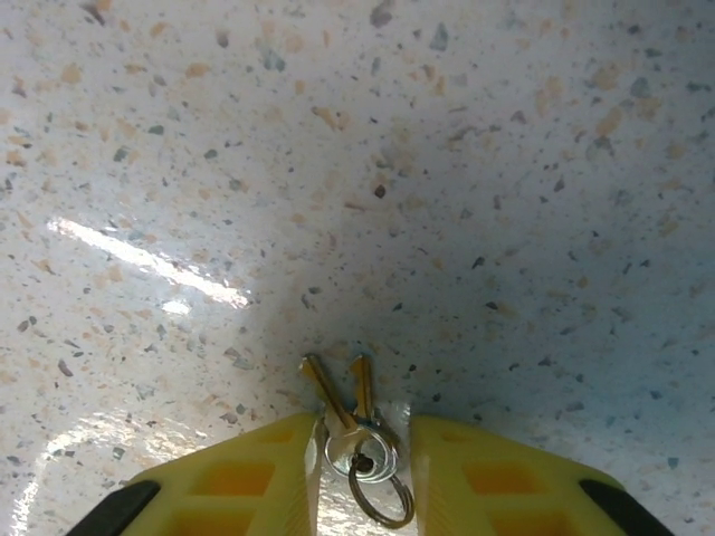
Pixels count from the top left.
<question>The key @ (364, 393) is how far from the camera? Report lengths in millimetres. No need to be exact.</question>
<answer>89 millimetres</answer>
<question>How far from the camera would you say the spot at pixel (425, 231) is? Report lengths in millimetres. No need to be exact.</question>
<answer>78 millimetres</answer>
<question>Next, the distance between the key @ (364, 393) and the spot at pixel (621, 256). Report lengths in millimetres. No need to be exact.</question>
<answer>55 millimetres</answer>
<question>The spot at pixel (583, 76) — depth? Report lengths in millimetres. No need to be exact.</question>
<answer>69 millimetres</answer>
<question>Tell me the distance from the viewpoint to the spot at pixel (621, 256). Report lengths in millimetres. No need to be exact.</question>
<answer>78 millimetres</answer>
<question>Is the spot at pixel (527, 462) nearer to the camera than the spot at pixel (24, 414), or the other way round?</question>
<answer>The spot at pixel (527, 462)</answer>
<question>What's the range from the camera to the spot at pixel (517, 322)? Report lengths in millimetres. No need to be exact.</question>
<answer>83 millimetres</answer>
<question>For this image, determine the depth of the spot at pixel (145, 488). Report lengths in millimetres. No need to be exact.</question>
<answer>62 millimetres</answer>
